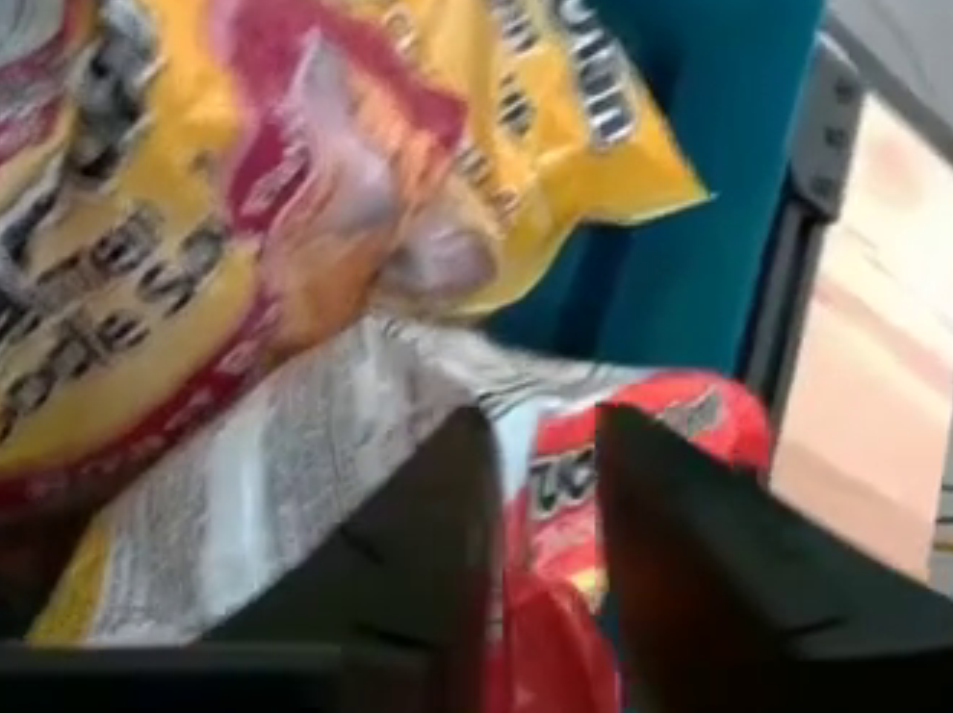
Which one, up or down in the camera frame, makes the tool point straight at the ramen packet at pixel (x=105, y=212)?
Up.
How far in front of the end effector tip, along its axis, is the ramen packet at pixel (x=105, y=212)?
0.8 inches.
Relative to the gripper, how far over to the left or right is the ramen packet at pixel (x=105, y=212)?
2.3 inches to the left.
